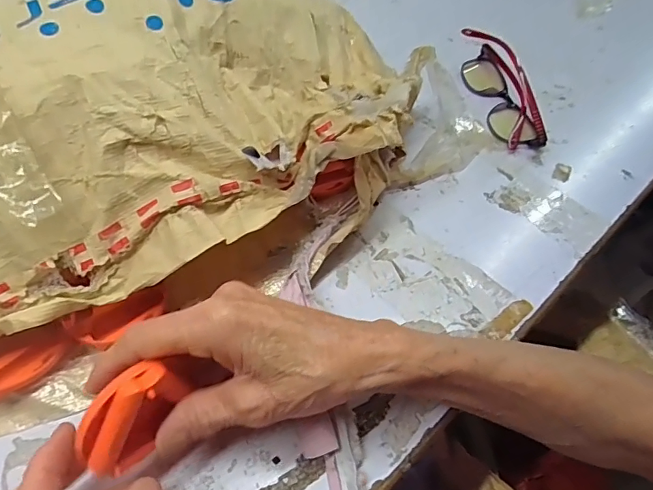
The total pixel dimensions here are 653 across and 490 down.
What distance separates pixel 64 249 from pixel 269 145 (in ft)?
0.446

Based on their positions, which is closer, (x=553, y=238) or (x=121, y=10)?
(x=121, y=10)

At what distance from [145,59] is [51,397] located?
0.203 meters

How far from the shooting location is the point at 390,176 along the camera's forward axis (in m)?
0.377

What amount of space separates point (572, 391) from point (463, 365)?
2.59 inches

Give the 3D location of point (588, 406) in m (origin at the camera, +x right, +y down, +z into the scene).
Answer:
(0.141, 0.087, 0.252)

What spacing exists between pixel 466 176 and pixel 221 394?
26.8cm

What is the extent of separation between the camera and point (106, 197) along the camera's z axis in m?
0.259

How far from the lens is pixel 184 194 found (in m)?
0.265

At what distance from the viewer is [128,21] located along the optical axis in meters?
0.273

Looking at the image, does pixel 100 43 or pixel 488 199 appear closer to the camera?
pixel 100 43

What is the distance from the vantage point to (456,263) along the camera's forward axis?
34.1 centimetres

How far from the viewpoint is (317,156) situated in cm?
30.8

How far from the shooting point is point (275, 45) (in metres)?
0.331

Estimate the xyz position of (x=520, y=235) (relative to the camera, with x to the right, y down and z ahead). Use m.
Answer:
(0.147, -0.007, 0.359)

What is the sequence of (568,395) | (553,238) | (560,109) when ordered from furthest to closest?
1. (560,109)
2. (553,238)
3. (568,395)

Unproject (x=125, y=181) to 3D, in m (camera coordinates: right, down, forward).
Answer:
(-0.112, -0.035, 0.263)

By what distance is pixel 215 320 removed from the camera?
209 millimetres

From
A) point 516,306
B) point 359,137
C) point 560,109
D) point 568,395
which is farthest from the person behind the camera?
point 560,109

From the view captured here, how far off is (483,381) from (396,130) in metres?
0.151

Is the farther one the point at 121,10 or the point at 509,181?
the point at 509,181

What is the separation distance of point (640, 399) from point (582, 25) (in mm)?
458

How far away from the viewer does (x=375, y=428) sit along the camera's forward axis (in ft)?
0.895
